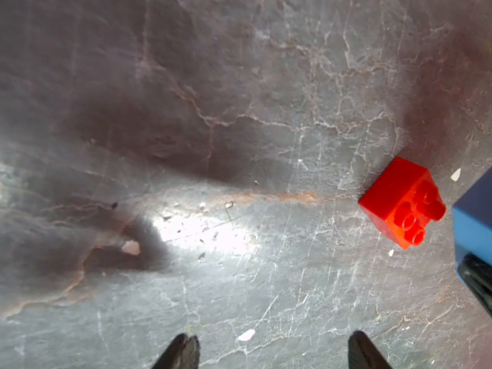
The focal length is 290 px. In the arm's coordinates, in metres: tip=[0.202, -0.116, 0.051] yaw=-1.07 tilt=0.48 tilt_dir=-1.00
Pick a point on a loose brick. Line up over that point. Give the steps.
Loose brick: pixel (403, 202)
Where the gripper would land: (227, 269)
Gap right in the image ≈ 0.082 m
Gap up in the image ≈ 0.020 m
Image right, in the arm's axes = (cos(yaw), sin(yaw)) = (cos(-1.07), sin(-1.07)) = (0.480, -0.877)
Image up, in the arm's axes = (-sin(yaw), cos(yaw)) = (0.877, 0.480)
Move = gap right * image right + gap up * image up = 0.082 * (0.480, -0.877) + 0.020 * (0.877, 0.480) = (0.057, -0.062) m
Goal = tip + move = (0.202, -0.116) + (0.057, -0.062) = (0.259, -0.178) m
Distance to move = sqrt(0.057^2 + (-0.062)^2) = 0.084 m
Lined up to begin with (within 0.02 m)? 0.084 >= 0.02, so no
